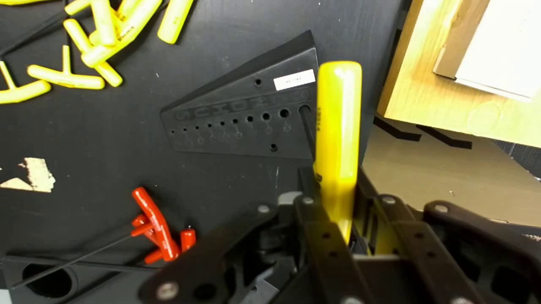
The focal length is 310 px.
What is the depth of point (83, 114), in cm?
38.1
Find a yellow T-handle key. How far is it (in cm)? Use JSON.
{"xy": [62, 78], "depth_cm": 35.2}
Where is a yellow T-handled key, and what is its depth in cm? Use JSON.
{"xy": [14, 95], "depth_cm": 35.8}
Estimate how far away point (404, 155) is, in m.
0.740
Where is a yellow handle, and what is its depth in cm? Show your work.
Location: (340, 73)
Opposite edges: (316, 150), (358, 152)
Apparent size = √((358 − 316)² + (152 − 150)²) = 42 px
Physical size ≈ 2.0 cm
Depth = focal length × physical size ÷ apparent size = 310 × 2.0 ÷ 42 = 14.8 cm
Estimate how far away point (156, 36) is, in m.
0.349
